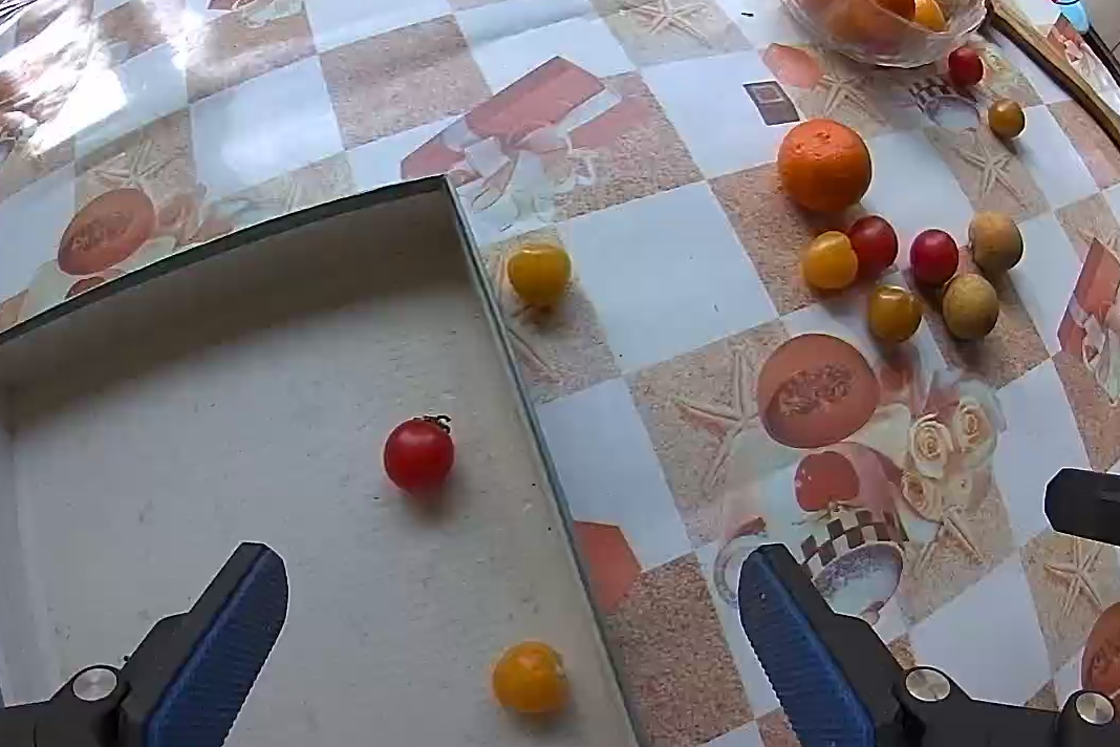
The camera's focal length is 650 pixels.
If only the left half of the picture were kept, would the part of the shallow white box seen at (171, 391) be cropped out?
1. yes 2. no
2.
Someone sees this photo reflected in a mirror. Which half, right or left, should they look at to find the part of the shallow white box seen at (171, 391)?
1. right 2. left
1.
After mirroring the image left-to-right, which would appear higher, the yellow tomato seen at (537, 272) or the red cherry tomato seen at (418, 453)?
1. the red cherry tomato 2. the yellow tomato
2.
